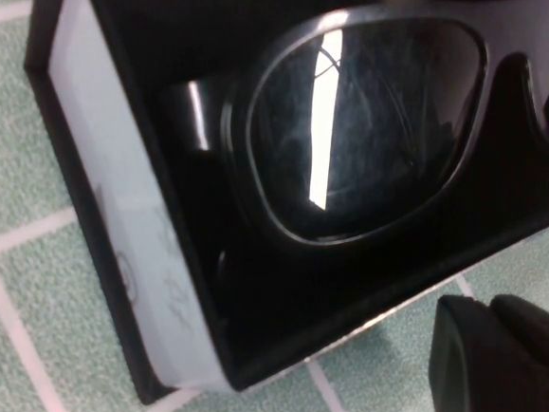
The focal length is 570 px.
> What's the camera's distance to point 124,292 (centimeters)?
10.5 centimeters.
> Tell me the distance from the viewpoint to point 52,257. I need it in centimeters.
10.6 centimeters.
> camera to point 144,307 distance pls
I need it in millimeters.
98 millimeters.
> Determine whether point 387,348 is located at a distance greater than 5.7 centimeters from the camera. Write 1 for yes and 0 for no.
1
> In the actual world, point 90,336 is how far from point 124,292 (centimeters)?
1.0 centimeters.
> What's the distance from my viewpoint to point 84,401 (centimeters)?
10.1 centimeters.
